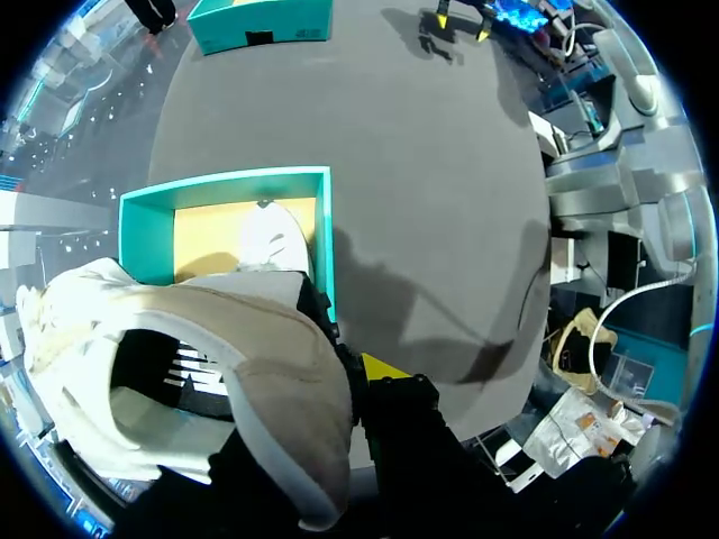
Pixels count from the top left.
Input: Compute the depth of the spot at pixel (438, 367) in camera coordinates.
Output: About 45.3 centimeters.
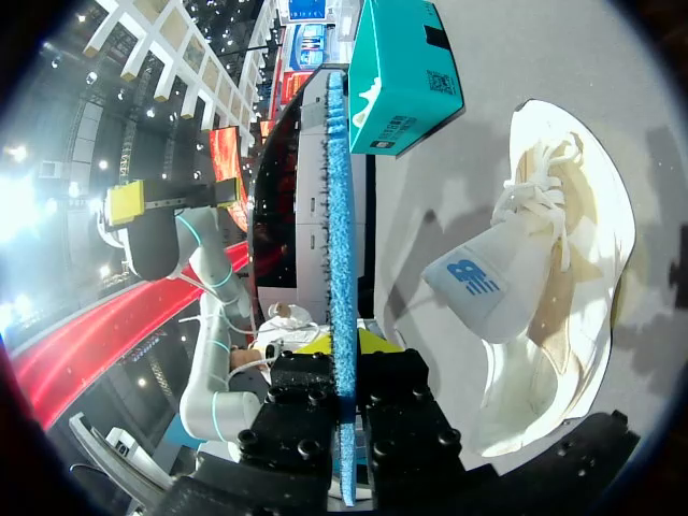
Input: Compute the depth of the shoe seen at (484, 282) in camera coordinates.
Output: About 9.7 centimeters.
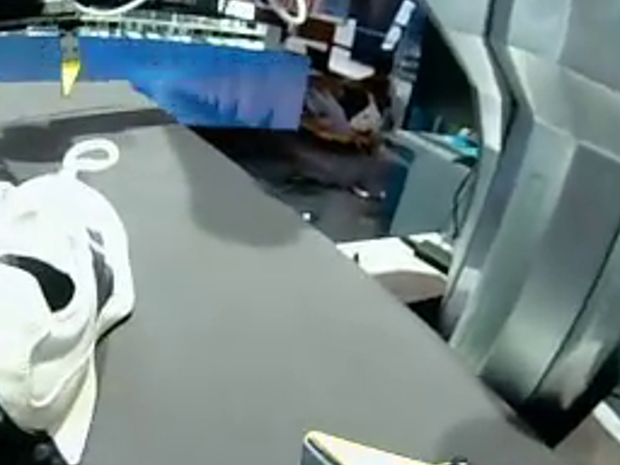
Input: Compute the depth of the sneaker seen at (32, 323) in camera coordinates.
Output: About 19.8 centimeters.
